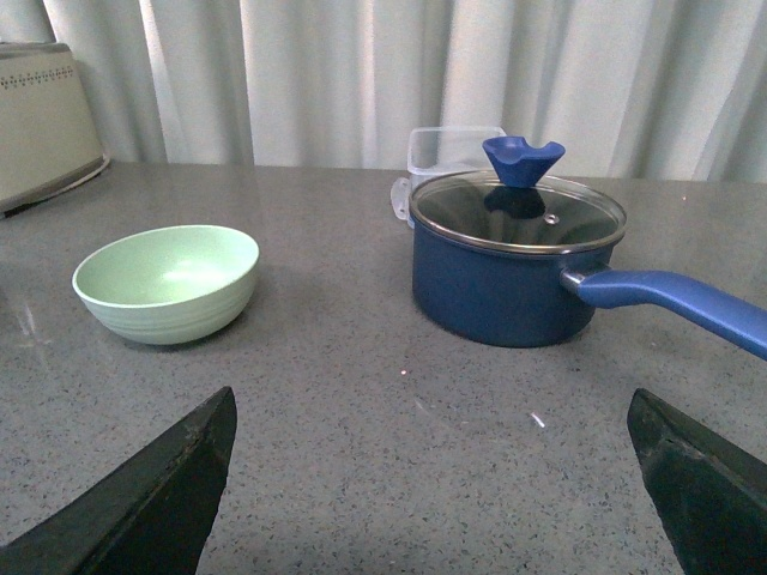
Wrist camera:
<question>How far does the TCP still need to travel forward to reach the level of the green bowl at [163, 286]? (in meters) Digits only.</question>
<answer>0.289</answer>
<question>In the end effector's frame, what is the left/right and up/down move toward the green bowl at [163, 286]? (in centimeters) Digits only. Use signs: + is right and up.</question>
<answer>[-20.3, -13.5]</answer>
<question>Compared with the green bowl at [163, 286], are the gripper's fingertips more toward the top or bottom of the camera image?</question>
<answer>bottom</answer>
